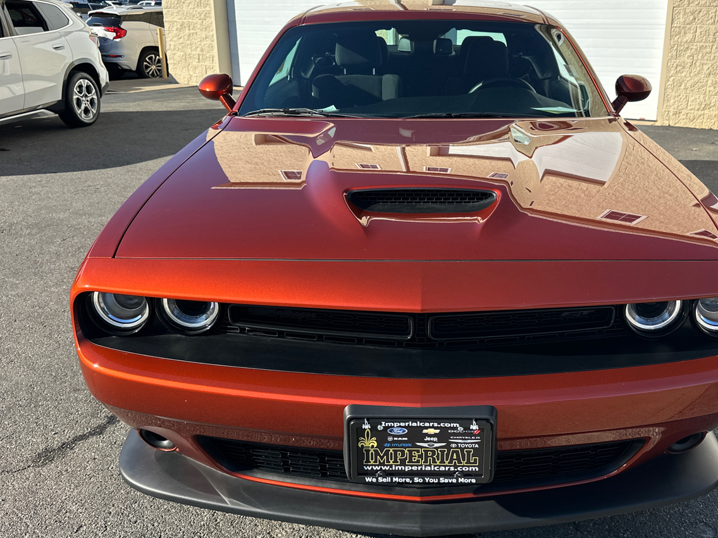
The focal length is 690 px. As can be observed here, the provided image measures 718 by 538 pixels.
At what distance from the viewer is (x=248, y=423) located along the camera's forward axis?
5.52ft

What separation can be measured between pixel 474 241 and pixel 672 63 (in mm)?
8789

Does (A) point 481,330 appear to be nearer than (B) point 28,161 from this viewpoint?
Yes

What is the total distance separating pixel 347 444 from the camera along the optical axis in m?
1.61

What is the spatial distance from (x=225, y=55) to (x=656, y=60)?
27.7ft

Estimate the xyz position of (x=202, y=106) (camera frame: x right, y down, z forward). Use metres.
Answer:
(-2.54, -2.66, 11.45)

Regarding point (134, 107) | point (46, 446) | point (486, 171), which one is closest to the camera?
point (486, 171)

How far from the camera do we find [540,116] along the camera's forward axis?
9.27 feet

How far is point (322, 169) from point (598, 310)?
36.3 inches

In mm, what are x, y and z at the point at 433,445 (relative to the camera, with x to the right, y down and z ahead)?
(171, 405, 1581)

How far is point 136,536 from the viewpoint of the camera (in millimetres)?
2106

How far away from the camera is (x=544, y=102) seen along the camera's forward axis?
2942 millimetres

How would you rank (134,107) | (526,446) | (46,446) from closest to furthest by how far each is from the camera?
(526,446)
(46,446)
(134,107)

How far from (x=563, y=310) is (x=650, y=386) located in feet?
0.90

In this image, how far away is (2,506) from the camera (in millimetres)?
2283

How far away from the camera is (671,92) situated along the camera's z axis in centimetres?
917

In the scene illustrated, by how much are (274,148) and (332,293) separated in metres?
1.01

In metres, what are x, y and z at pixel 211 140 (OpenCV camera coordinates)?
(-0.56, -0.49, 2.68)

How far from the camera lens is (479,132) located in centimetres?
253

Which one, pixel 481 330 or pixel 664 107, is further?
pixel 664 107

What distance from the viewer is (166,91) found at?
13.3 meters

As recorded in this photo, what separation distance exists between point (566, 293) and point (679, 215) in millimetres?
543

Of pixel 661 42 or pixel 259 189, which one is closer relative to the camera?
pixel 259 189
